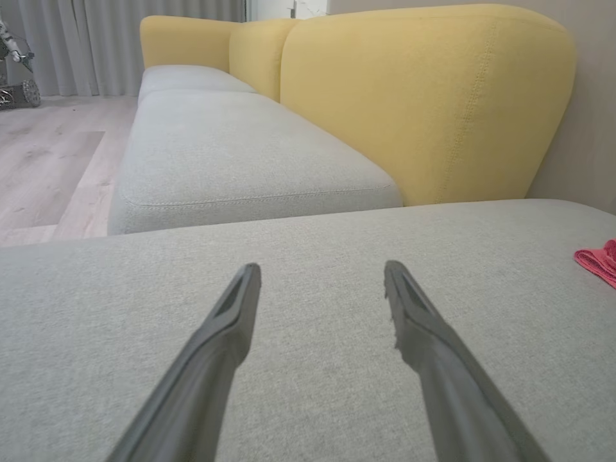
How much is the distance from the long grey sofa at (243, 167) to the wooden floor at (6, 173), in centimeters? About 141.9 centimeters, straight-line.
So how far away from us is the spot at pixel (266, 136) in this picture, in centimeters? Looks like 77.0 centimeters.
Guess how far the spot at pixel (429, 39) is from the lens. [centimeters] 63.9 centimeters, roughly.
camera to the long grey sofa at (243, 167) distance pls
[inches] Maybe 23.5 inches.
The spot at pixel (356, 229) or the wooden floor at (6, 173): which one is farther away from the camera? The wooden floor at (6, 173) is further away.
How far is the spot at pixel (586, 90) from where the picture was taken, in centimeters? Maybe 62.5 centimeters.
